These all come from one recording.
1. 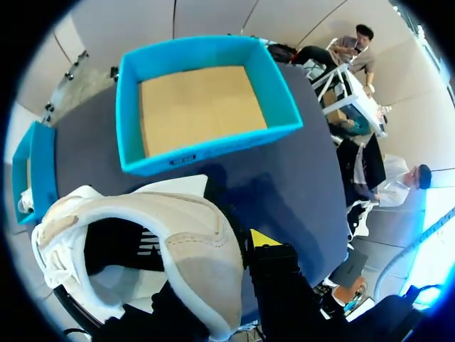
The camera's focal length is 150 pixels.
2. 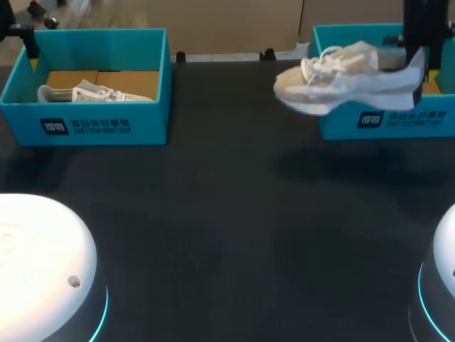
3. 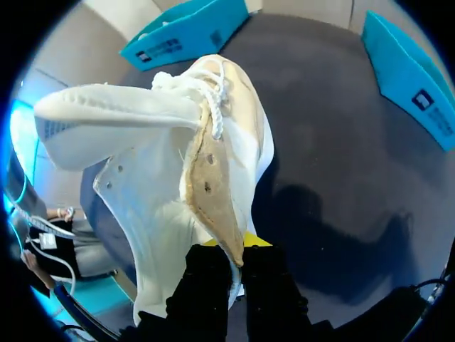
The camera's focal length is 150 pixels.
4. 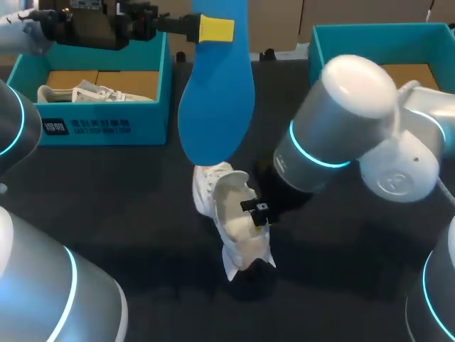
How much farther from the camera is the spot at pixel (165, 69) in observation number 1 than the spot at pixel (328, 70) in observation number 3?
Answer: 4.1 in
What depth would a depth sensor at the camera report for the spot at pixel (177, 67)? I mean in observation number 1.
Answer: around 13.0 in
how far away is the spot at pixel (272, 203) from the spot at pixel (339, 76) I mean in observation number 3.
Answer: around 11.5 in
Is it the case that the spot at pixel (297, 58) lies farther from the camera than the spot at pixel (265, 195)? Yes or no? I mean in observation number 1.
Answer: yes
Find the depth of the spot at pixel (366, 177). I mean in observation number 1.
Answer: around 31.7 in
